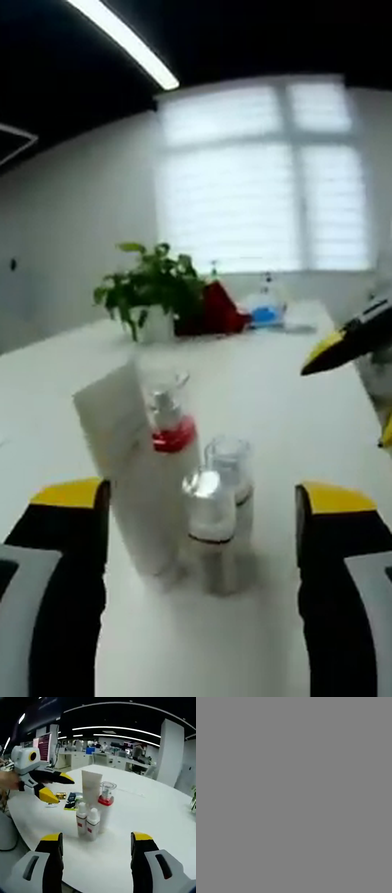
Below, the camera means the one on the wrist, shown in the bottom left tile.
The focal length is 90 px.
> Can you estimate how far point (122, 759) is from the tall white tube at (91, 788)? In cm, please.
About 238 cm, straight-line.
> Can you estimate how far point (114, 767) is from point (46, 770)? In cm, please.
About 226 cm, straight-line.
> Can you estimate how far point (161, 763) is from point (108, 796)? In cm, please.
About 277 cm, straight-line.
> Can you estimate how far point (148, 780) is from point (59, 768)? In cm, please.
About 358 cm, straight-line.
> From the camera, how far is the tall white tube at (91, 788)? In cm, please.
Estimated at 23 cm.
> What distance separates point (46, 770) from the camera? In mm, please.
About 212 mm.
